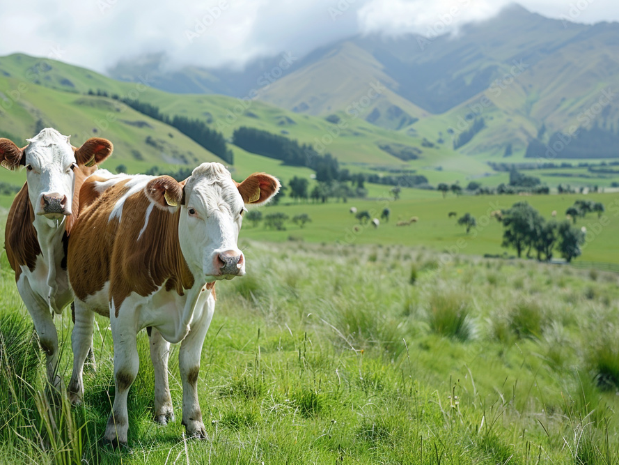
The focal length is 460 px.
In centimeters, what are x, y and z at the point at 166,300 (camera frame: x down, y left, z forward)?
(55, 115, 365)

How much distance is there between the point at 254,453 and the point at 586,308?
13736mm

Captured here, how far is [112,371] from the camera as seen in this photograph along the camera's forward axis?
4.44 meters

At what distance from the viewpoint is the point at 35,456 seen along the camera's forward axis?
9.06ft

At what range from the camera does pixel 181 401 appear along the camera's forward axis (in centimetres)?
454

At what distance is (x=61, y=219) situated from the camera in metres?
4.24

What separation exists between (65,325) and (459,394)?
5158 millimetres

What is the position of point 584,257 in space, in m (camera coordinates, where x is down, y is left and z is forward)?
(2.69, -29.39, 49.95)

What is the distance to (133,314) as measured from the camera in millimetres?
3575

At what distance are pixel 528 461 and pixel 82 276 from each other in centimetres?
425

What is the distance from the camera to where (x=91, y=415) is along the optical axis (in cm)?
390

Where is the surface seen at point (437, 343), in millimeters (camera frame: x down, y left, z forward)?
(2035, -2349, 8499)

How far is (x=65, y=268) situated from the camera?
4.41 m

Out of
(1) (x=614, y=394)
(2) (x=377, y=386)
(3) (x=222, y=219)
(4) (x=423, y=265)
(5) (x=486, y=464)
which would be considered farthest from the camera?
(4) (x=423, y=265)

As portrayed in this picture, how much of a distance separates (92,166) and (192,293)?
229cm

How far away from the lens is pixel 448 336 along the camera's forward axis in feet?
30.0

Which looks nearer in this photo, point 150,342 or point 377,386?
point 150,342

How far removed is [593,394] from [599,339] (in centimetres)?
306

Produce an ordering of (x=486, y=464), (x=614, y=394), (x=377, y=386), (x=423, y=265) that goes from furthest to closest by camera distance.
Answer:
(x=423, y=265)
(x=614, y=394)
(x=377, y=386)
(x=486, y=464)

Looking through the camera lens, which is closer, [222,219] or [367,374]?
[222,219]

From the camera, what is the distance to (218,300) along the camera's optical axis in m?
8.65

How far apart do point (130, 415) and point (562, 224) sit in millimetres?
53859
